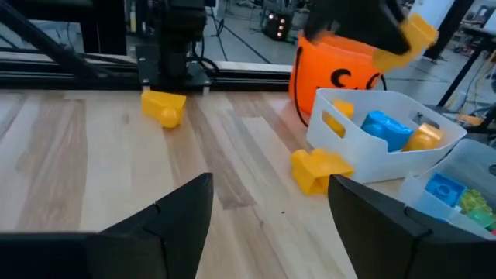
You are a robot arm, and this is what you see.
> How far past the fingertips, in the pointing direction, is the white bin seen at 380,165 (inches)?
Roughly 7.9 inches
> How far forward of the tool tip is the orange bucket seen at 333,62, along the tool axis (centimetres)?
Roughly 33.9 centimetres
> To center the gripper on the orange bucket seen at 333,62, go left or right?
Right
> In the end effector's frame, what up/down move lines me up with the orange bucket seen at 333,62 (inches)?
1.2 inches up
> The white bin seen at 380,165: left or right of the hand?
Right
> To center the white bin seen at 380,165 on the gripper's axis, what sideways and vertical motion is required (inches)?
6.3 inches right and 3.5 inches down
